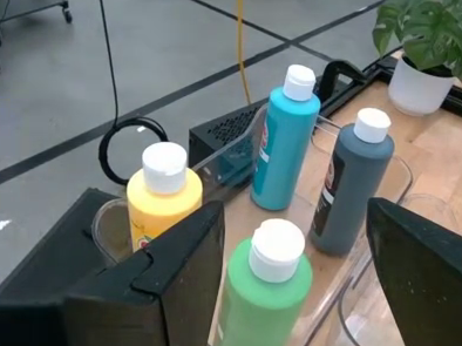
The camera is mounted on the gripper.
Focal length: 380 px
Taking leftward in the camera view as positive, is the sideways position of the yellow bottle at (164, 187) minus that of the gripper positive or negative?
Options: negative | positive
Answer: positive
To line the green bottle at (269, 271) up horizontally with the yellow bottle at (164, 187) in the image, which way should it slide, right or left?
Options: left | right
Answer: left
